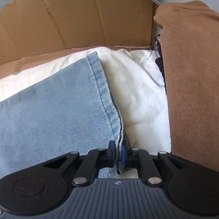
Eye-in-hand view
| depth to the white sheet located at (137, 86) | 20.4 centimetres |
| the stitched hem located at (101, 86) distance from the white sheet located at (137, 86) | 5.9 centimetres |
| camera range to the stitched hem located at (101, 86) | 19.1 centimetres |
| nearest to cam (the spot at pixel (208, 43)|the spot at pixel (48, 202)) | the spot at pixel (48, 202) |
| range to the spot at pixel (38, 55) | 32.9 centimetres |
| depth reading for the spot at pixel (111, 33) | 24.8 centimetres |
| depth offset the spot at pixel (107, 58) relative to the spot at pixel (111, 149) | 11.8 centimetres |
